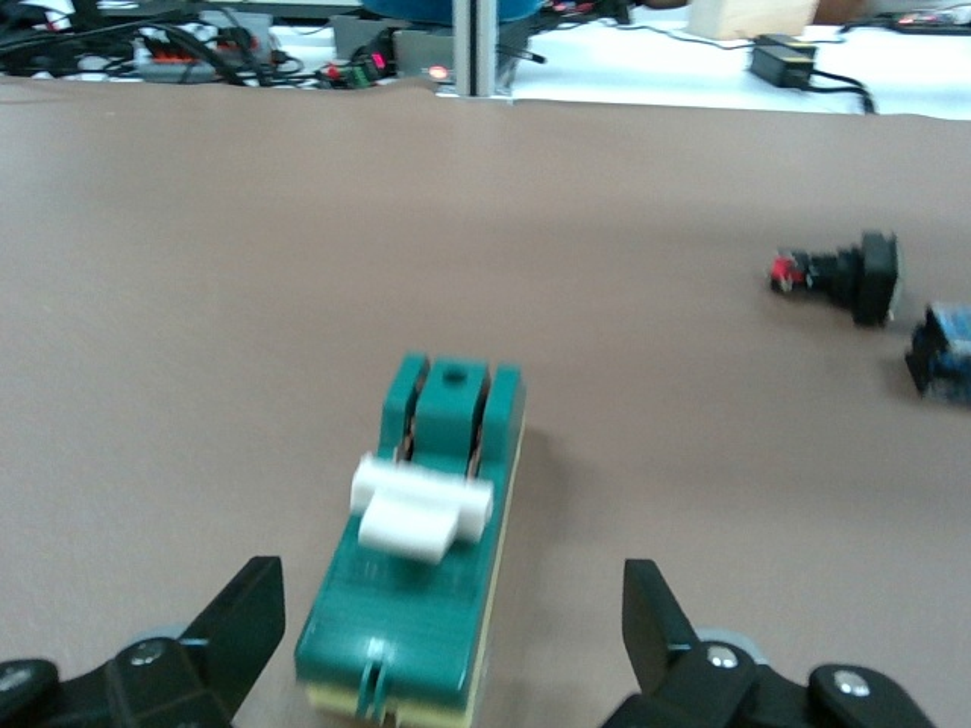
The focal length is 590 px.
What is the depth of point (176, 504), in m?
0.211
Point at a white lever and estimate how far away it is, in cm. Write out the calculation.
Position in the image: (422, 508)
Opposite edges: (351, 496), (483, 527)
Apparent size = √((483 - 351)² + (527 - 496)²) = 136 px
Real size ≈ 3.8 cm
Distance = focal length · real size / apparent size = 590 · 3.8 / 136 = 16.5 cm
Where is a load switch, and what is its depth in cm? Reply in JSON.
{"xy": [422, 580], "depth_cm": 15.8}
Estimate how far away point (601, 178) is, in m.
0.469
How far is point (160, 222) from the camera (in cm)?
39.3
